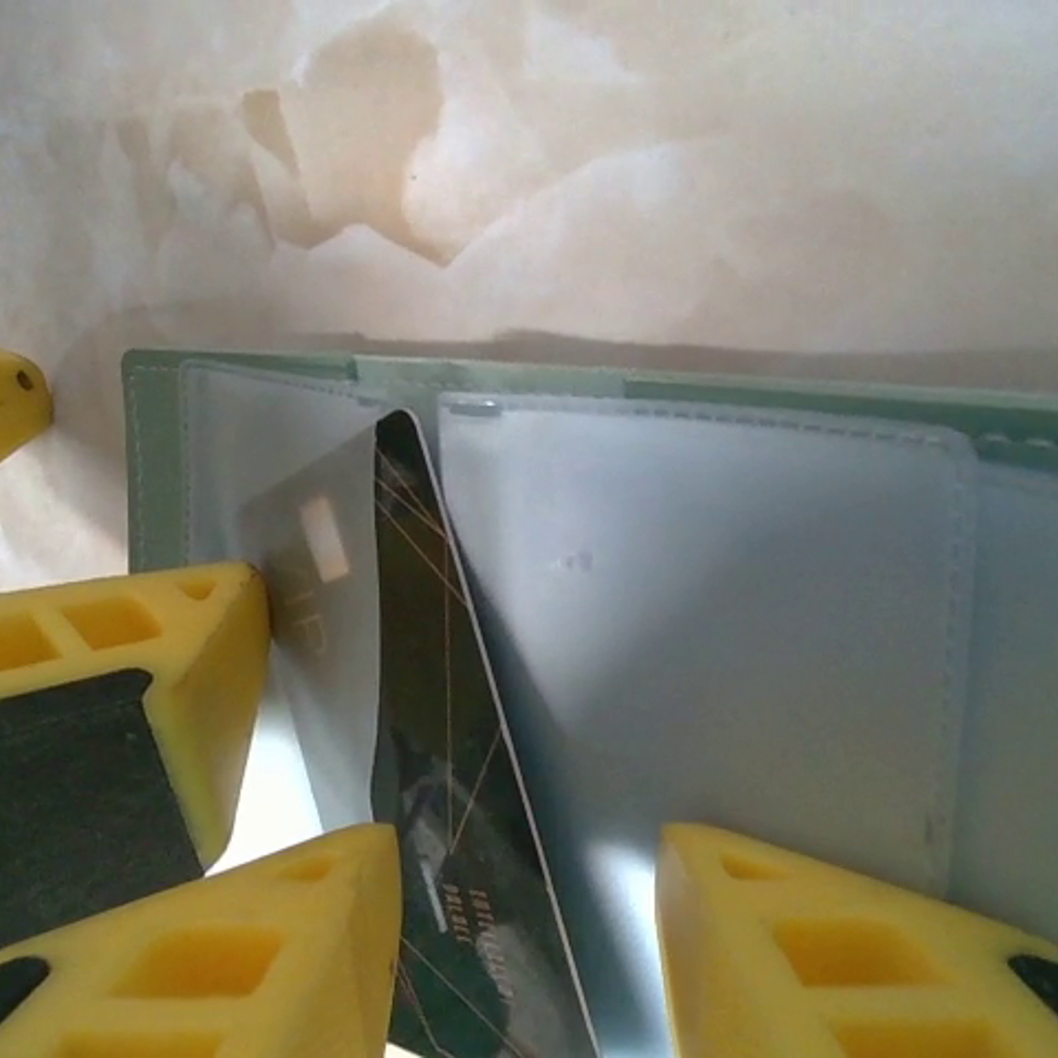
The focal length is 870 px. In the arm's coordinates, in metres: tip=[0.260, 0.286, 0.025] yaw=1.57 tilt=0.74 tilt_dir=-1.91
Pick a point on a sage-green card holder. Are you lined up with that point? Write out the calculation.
Sage-green card holder: at (1052, 664)
Spot straight below the gripper: (597, 818)
Offset right in the image ~ 0.043 m
Offset up in the image ~ 0.030 m
Image right, in the arm's axes = (cos(yaw), sin(yaw)) = (cos(1.57), sin(1.57)) = (0.001, 1.000)
Image up, in the arm's axes = (-sin(yaw), cos(yaw)) = (-1.000, 0.001)
Move = offset right * image right + offset up * image up = 0.043 * (0.001, 1.000) + 0.030 * (-1.000, 0.001) = (-0.030, 0.043) m
Target = tip + move = (0.260, 0.286) + (-0.030, 0.043) = (0.230, 0.329) m
Length of the move = sqrt((-0.030)**2 + 0.043**2) = 0.052 m
Lined up (within 0.02 m)? 0.052 >= 0.02, so no
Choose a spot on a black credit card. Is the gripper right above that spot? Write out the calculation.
Black credit card: at (446, 862)
Spot straight below the gripper: (597, 818)
Offset right in the image ~ -0.023 m
Offset up in the image ~ -0.014 m
Image right, in the arm's axes = (cos(yaw), sin(yaw)) = (cos(1.57), sin(1.57)) = (0.001, 1.000)
Image up, in the arm's axes = (-sin(yaw), cos(yaw)) = (-1.000, 0.001)
Move = offset right * image right + offset up * image up = -0.023 * (0.001, 1.000) + (-0.014) * (-1.000, 0.001) = (0.014, -0.023) m
Target = tip + move = (0.260, 0.286) + (0.014, -0.023) = (0.274, 0.263) m
Length of the move = sqrt(0.014**2 + (-0.023)**2) = 0.027 m
Lined up (within 0.02 m)? 0.027 >= 0.02, so no
